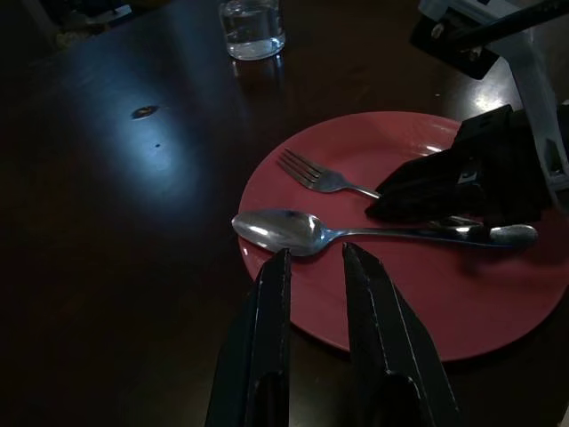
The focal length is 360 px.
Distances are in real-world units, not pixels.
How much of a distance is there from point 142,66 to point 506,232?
45.1 centimetres

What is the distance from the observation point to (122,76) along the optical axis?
0.451 meters

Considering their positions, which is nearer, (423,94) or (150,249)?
(150,249)

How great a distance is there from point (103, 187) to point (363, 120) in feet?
0.766

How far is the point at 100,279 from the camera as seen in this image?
25.0 centimetres

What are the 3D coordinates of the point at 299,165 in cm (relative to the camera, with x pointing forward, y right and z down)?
(28.7, 1.0, -3.7)

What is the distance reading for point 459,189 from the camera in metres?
0.190

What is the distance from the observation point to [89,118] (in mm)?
398

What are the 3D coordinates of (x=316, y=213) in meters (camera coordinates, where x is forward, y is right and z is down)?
(0.260, 0.022, 0.001)

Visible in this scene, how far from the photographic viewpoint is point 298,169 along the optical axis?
11.22 inches

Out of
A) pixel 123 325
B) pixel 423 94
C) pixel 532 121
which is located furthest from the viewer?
pixel 423 94

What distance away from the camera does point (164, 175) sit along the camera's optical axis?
31.6 centimetres

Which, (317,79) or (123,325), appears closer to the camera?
(123,325)

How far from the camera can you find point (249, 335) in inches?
2.86

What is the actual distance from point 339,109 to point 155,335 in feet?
0.853

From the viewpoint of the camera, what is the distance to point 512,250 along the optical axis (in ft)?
0.706

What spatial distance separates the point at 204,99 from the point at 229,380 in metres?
0.375

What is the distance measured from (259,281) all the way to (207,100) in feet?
1.135

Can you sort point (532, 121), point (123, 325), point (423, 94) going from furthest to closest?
point (423, 94) → point (123, 325) → point (532, 121)

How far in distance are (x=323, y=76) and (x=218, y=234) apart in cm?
23.8

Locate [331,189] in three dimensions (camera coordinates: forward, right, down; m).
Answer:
(0.272, 0.033, -0.017)

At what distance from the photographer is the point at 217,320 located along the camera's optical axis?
21.9 cm
